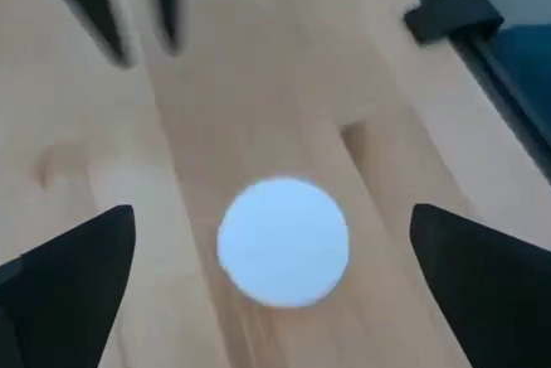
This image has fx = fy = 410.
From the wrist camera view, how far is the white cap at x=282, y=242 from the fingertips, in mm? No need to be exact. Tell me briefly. approx 30 mm
